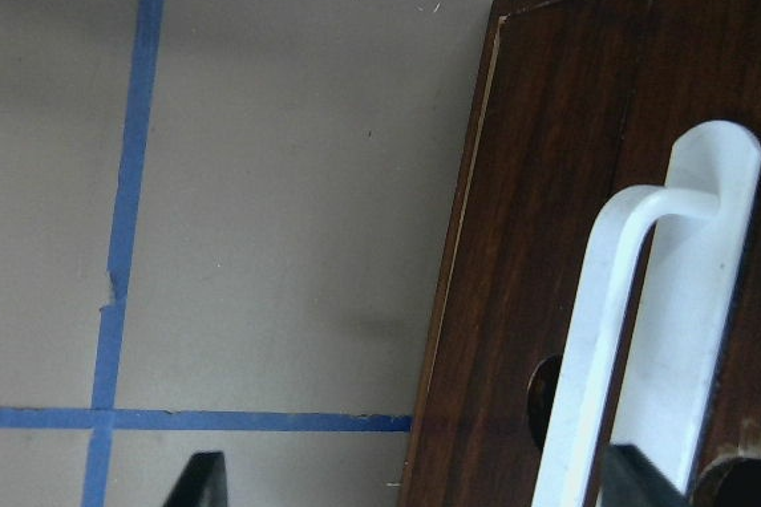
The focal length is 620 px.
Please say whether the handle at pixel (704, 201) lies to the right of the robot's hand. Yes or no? Yes.
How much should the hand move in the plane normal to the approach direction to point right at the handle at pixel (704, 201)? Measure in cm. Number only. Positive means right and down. [8.2, -6.6]
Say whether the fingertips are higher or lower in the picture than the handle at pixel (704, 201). Lower.
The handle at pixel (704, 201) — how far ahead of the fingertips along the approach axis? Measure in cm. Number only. 1.8
